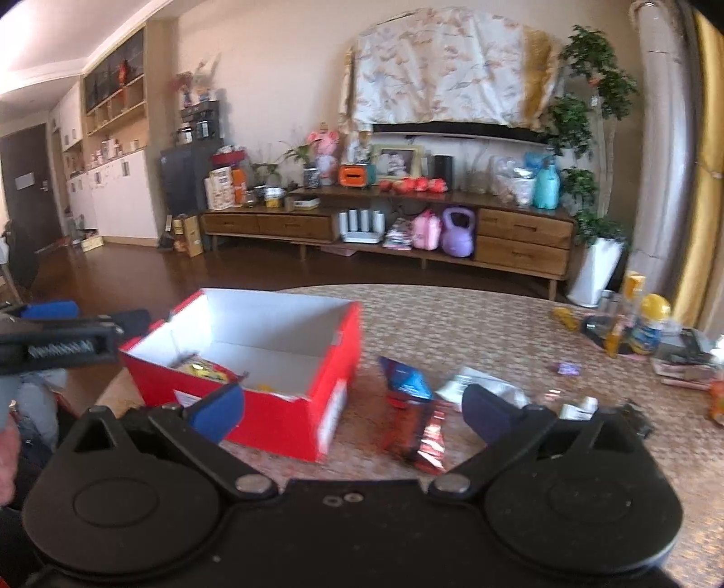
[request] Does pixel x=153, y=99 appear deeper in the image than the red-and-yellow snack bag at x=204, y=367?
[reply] Yes.
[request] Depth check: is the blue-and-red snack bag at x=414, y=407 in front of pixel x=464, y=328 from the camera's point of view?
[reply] Yes.
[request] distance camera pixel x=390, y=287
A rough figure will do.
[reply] 30 inches.
